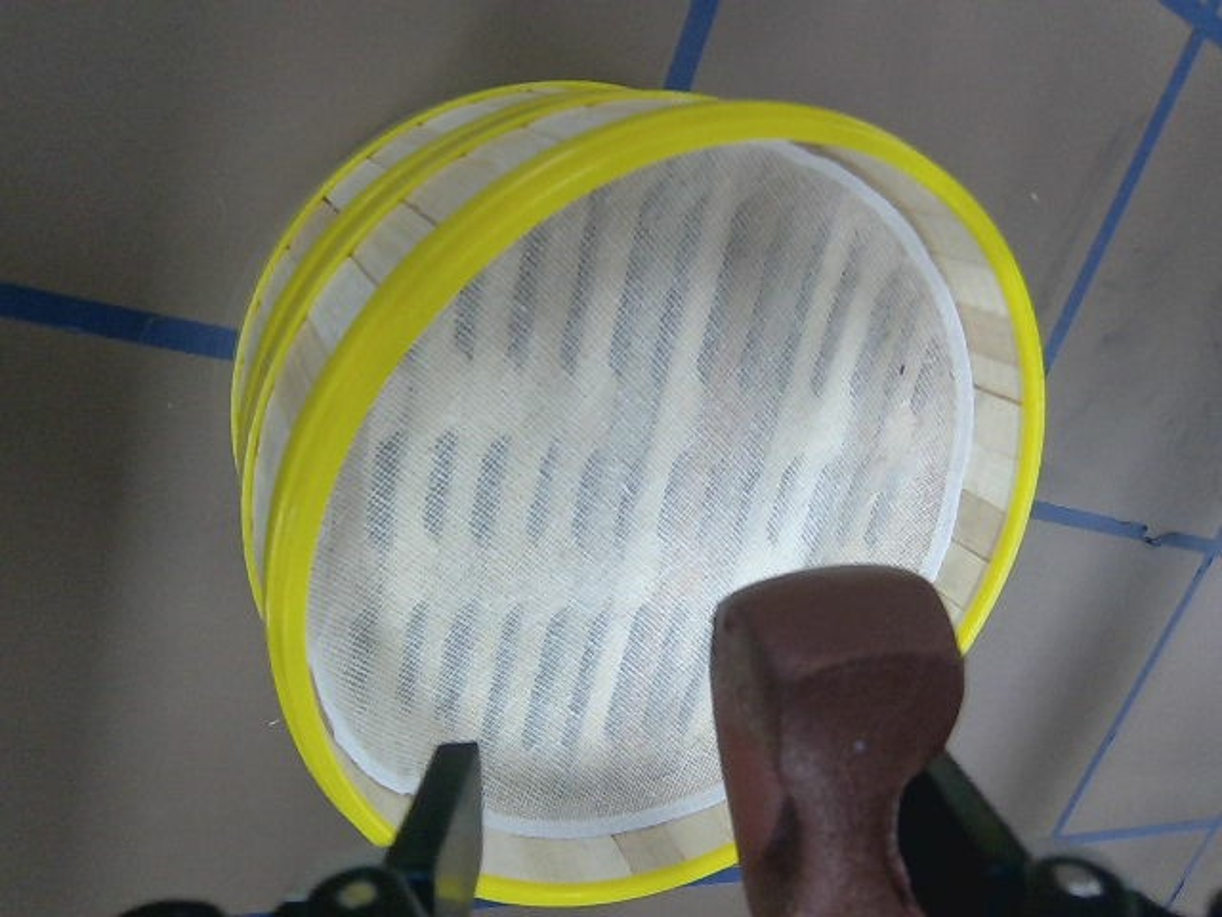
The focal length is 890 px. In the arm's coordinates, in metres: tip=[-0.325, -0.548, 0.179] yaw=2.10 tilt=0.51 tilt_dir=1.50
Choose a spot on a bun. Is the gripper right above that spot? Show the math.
Bun: pixel (841, 746)
Going straight down, the gripper lands at: (513, 551)
Offset right in the picture ≈ 0.013 m
Offset up in the picture ≈ 0.022 m, ignoring height (the point only appears below the landing spot because of the viewpoint)
Picture right, in the arm's axes = (cos(yaw), sin(yaw)) = (cos(2.10), sin(2.10)) = (-0.505, 0.863)
Picture up, in the arm's axes = (-sin(yaw), cos(yaw)) = (-0.863, -0.505)
Move = offset right × picture right + offset up × picture up = 0.013 × (-0.505, 0.863) + 0.022 × (-0.863, -0.505) = (-0.026, 0.000) m
Goal = tip + move = (-0.325, -0.548) + (-0.026, 0.000) = (-0.351, -0.548) m
Length of the move = √((-0.026)² + 0.000²) = 0.026 m
Lined up (within 0.02 m)? 0.026 ≥ 0.02, so no
